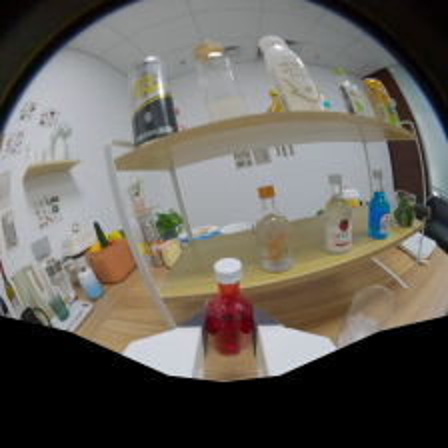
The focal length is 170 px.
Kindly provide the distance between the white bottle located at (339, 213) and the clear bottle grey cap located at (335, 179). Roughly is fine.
Approx. 4 centimetres.
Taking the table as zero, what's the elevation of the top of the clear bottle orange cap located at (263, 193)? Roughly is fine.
Approx. 25 centimetres.
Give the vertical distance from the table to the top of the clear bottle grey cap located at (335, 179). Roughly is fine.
Approx. 26 centimetres.
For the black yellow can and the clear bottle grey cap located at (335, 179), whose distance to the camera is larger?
The clear bottle grey cap.
